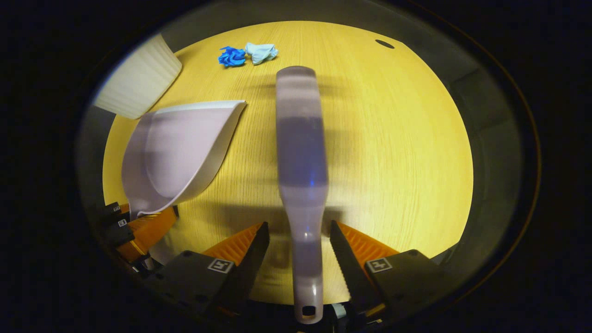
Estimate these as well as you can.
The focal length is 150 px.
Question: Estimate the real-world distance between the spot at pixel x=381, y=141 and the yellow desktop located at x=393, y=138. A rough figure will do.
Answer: ~17 millimetres

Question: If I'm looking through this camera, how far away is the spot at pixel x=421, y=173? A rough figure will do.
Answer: ~125 millimetres

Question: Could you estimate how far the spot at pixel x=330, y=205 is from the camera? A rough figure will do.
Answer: ~128 millimetres

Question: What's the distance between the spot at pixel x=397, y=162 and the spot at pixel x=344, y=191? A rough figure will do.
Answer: ~69 millimetres

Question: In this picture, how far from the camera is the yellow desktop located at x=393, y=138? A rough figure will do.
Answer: ~130 millimetres

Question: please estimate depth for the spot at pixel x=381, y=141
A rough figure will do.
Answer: ~130 millimetres

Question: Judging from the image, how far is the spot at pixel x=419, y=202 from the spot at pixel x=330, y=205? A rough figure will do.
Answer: ~112 millimetres

